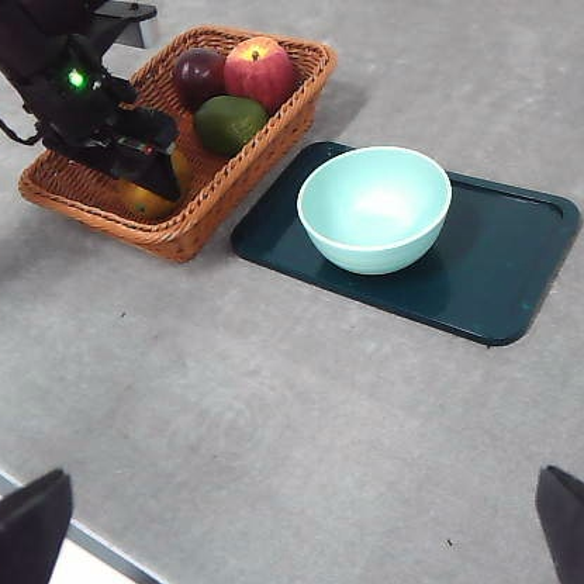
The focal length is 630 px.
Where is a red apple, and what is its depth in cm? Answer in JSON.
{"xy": [259, 71], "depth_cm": 60.0}
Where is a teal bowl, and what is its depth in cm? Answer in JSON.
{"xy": [372, 207], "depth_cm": 54.5}
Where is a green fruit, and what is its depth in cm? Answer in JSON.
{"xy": [228, 120], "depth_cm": 58.9}
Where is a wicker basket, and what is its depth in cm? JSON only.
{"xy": [56, 183], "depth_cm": 59.7}
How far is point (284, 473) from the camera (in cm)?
43.0
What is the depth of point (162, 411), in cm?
47.4
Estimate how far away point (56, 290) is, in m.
0.570
